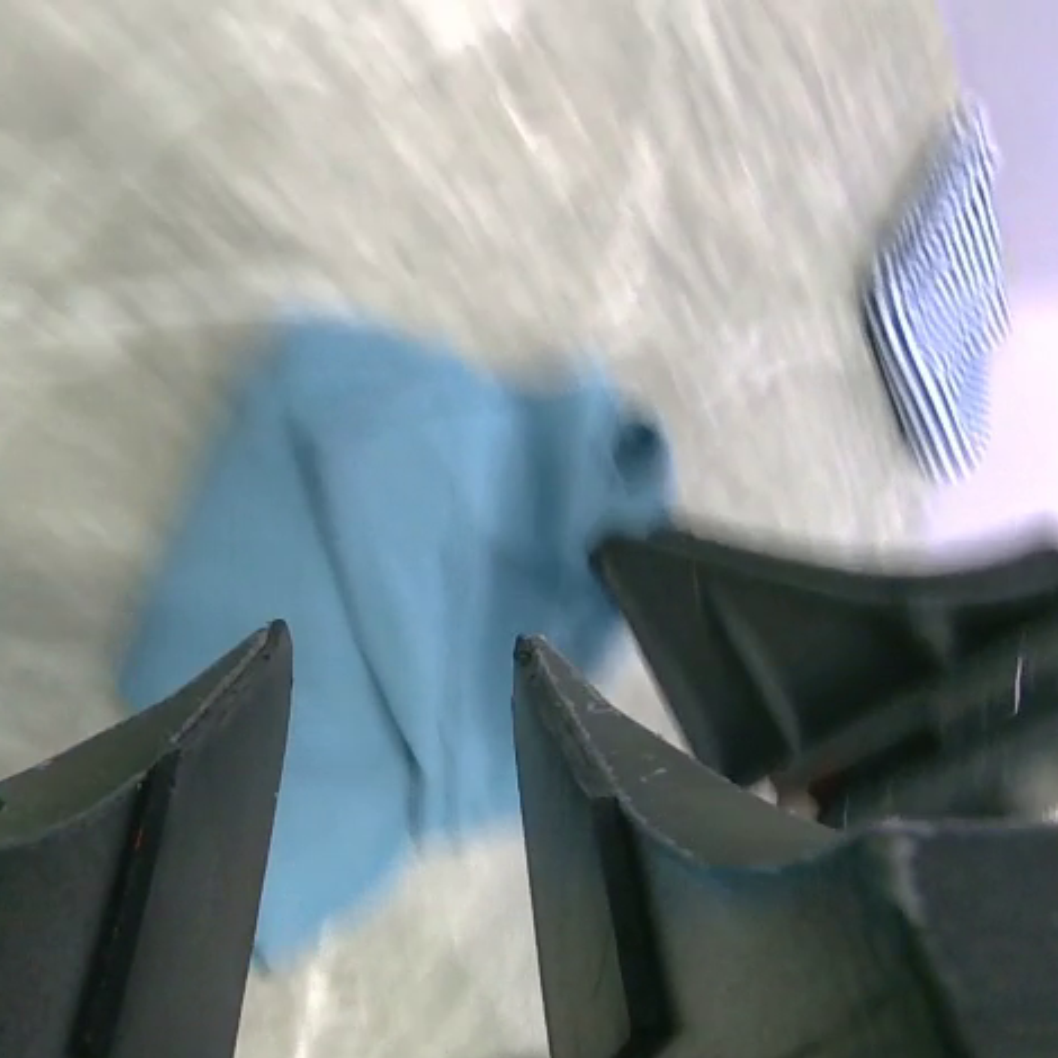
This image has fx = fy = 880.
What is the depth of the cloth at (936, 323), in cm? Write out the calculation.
Actual size ≈ 24.3 cm
Opposite edges: (936, 147), (936, 478)
Size in pixels = 478 − 147 = 331 px
Distance from the camera = focal length × actual size ÷ size in pixels = 880 × 24.3 ÷ 331 = 64.6 cm
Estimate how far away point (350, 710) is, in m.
0.308
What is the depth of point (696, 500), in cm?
48.9
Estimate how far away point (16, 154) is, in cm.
22.5
